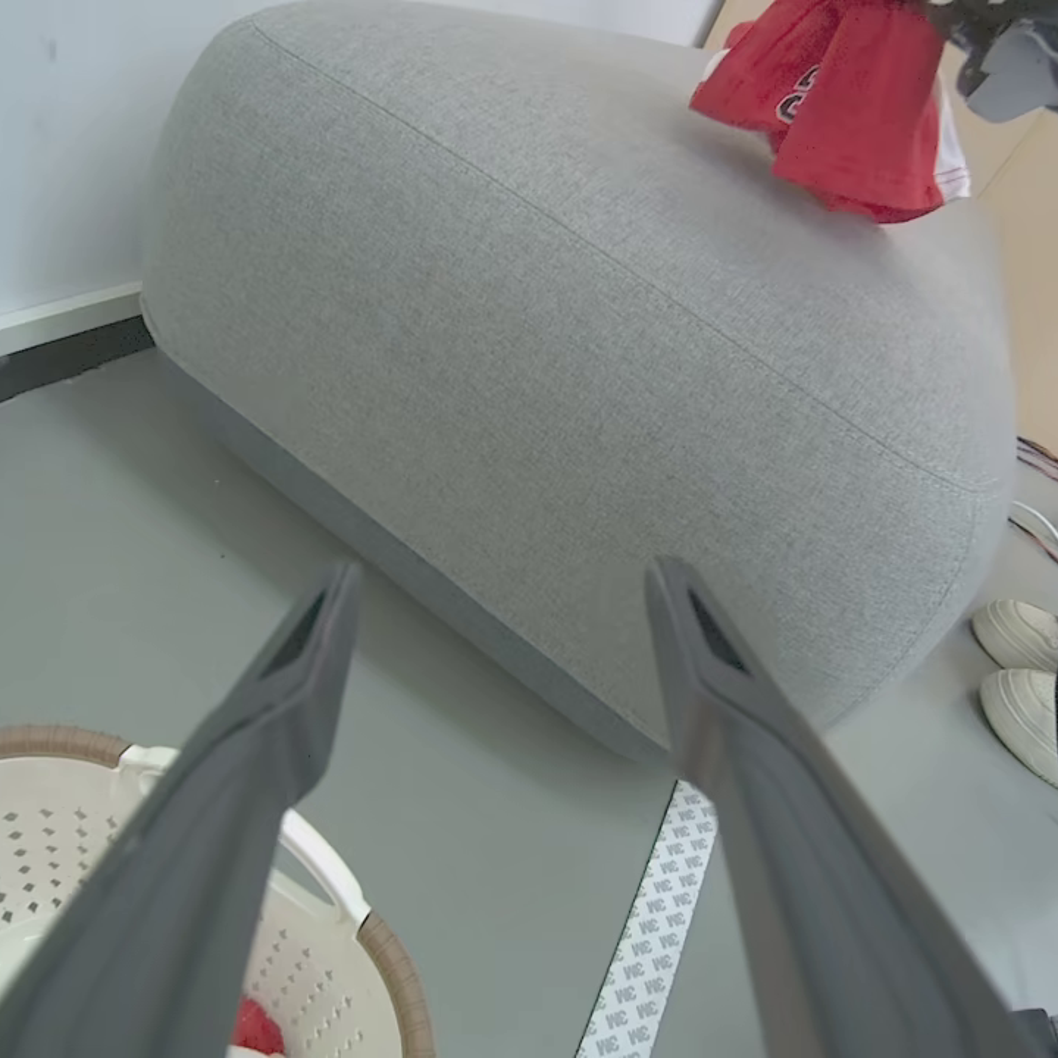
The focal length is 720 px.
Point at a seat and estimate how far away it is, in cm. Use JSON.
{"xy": [585, 338], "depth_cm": 36.6}
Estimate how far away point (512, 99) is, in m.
0.417
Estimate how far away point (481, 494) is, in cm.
41.9
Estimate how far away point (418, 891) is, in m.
0.419
